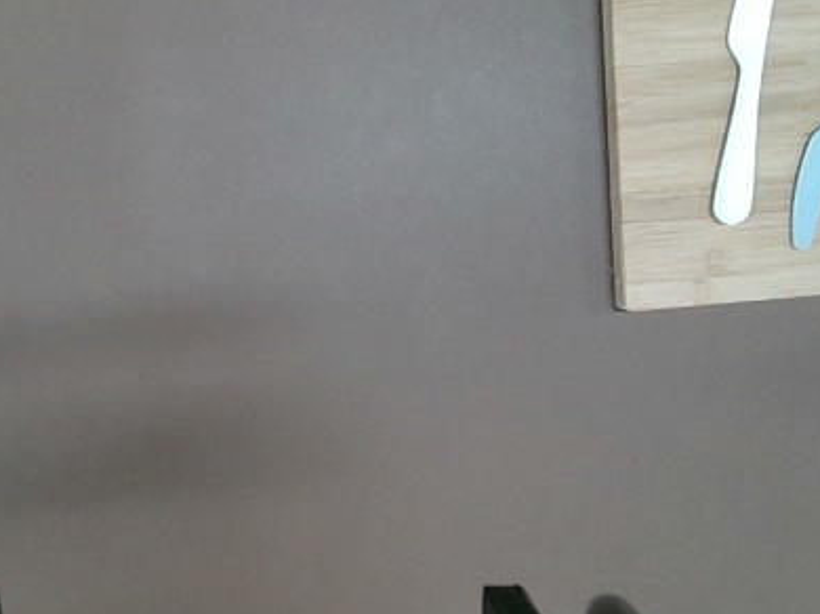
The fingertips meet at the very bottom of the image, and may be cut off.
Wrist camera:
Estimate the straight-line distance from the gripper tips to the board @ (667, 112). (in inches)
Around 17.1 in, I'd say.
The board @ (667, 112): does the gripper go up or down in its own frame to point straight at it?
The gripper should go up.
